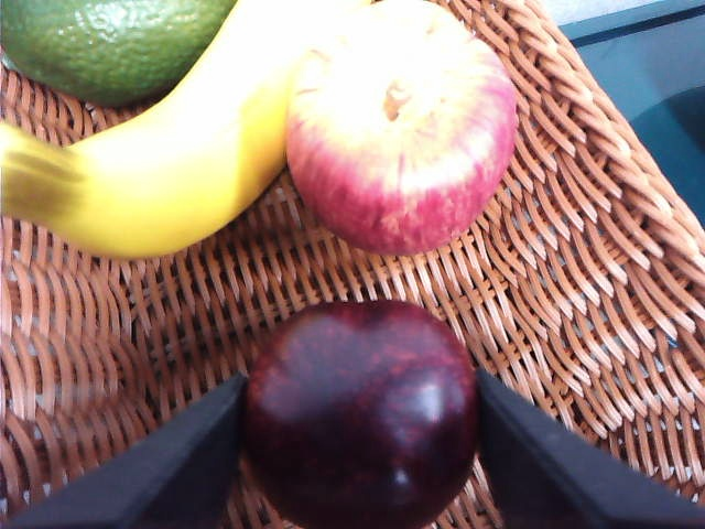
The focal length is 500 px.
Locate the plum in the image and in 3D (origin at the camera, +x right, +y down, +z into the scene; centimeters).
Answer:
[362,413], at (0.0, 3.0, 10.0)

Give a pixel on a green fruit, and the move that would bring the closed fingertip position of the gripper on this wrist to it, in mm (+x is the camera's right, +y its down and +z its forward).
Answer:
(111, 45), offset (-82, -102, 41)

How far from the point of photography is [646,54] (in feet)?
0.799

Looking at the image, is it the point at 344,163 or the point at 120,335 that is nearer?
the point at 344,163

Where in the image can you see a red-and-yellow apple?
(402,122)

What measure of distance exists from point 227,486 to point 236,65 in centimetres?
12.3

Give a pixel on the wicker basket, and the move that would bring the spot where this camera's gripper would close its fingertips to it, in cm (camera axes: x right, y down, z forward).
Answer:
[573, 277], offset (6.8, -2.6, 3.9)

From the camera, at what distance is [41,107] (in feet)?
0.587

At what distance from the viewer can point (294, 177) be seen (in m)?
0.149

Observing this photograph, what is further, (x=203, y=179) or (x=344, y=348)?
(x=203, y=179)

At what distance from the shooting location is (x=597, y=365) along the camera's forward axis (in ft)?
0.533

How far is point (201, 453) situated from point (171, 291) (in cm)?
9.5

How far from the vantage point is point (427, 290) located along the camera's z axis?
0.184 metres

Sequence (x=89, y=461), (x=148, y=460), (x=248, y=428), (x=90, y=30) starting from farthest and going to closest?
1. (x=90, y=30)
2. (x=89, y=461)
3. (x=248, y=428)
4. (x=148, y=460)

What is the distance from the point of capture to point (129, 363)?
0.524ft

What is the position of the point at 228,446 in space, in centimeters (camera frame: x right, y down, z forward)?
(-2.8, 3.8, 10.6)

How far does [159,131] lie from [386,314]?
0.263 ft

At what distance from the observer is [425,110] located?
0.132 metres

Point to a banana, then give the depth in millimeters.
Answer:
[166,165], 133 millimeters

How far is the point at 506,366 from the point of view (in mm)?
174

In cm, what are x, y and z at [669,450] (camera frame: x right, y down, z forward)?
(9.0, 5.4, 14.6)
